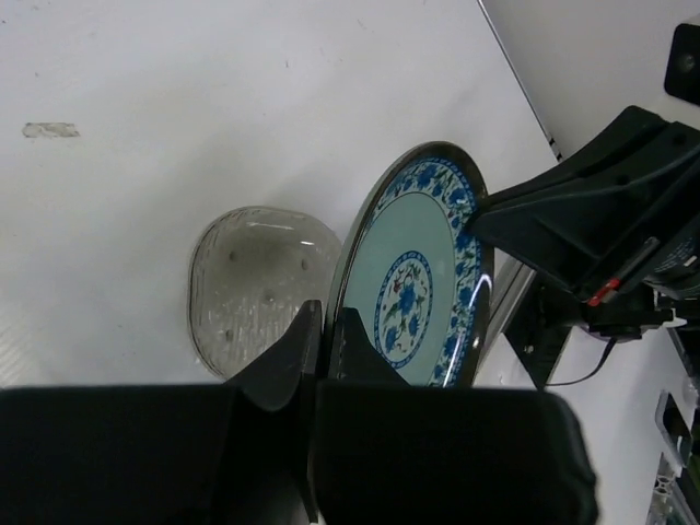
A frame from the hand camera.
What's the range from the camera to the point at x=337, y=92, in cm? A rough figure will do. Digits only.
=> 43
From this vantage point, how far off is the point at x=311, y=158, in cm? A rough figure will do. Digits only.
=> 40
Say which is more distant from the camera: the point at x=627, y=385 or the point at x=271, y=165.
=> point at x=627, y=385
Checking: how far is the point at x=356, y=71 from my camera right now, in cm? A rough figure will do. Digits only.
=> 44
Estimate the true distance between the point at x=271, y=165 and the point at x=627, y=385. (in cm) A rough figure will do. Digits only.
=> 69
